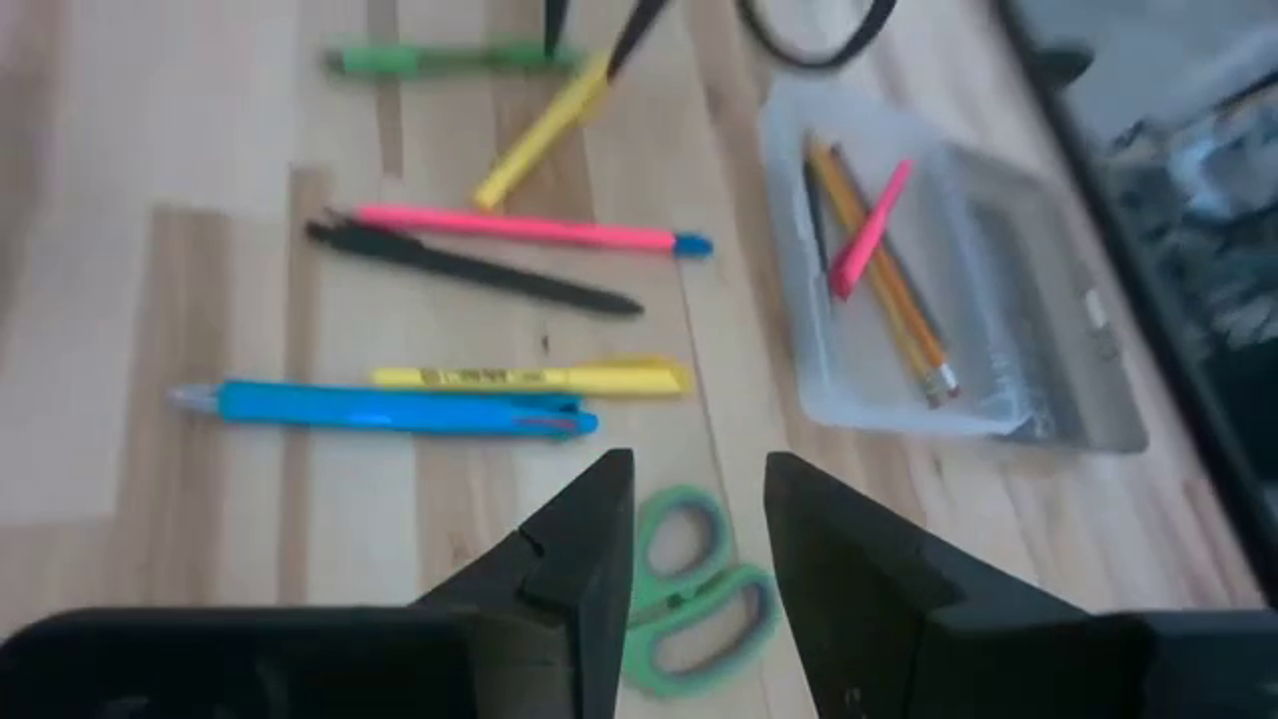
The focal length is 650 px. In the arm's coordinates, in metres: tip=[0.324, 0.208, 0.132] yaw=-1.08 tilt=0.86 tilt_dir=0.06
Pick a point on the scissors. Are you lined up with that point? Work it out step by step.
Scissors: pixel (687, 580)
Where the gripper would land if lowered straight down: (487, 560)
Gap right in the image ≈ 0.080 m
Gap up in the image ≈ -0.004 m
Image right, in the arm's axes = (cos(yaw), sin(yaw)) = (cos(-1.08), sin(-1.08)) = (0.471, -0.882)
Image up, in the arm's axes = (-sin(yaw), cos(yaw)) = (0.882, 0.471)
Move = gap right × image right + gap up × image up = 0.080 × (0.471, -0.882) + (-0.004) × (0.882, 0.471) = (0.034, -0.072) m
Goal = tip + move = (0.324, 0.208) + (0.034, -0.072) = (0.358, 0.136) m
Length of the move = √(0.034² + (-0.072)²) = 0.080 m
Lined up (within 0.02 m)? 0.080 ≥ 0.02, so no
